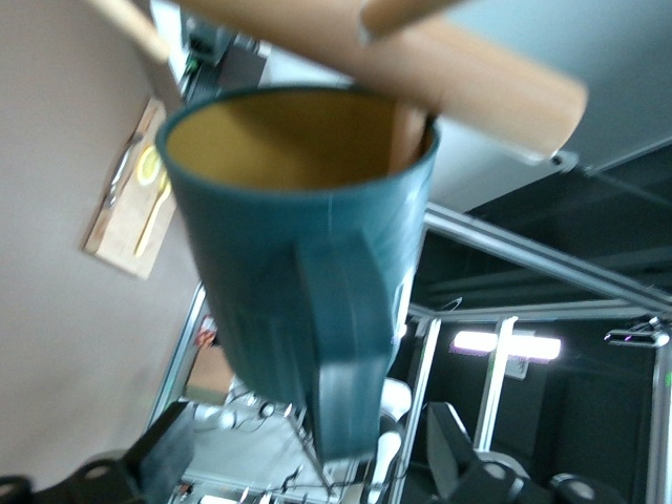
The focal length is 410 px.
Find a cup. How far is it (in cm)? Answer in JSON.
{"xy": [273, 242], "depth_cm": 10.8}
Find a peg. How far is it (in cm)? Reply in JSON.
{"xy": [407, 134], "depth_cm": 12.5}
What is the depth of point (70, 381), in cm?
63.5
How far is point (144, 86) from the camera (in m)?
0.544
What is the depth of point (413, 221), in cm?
12.4
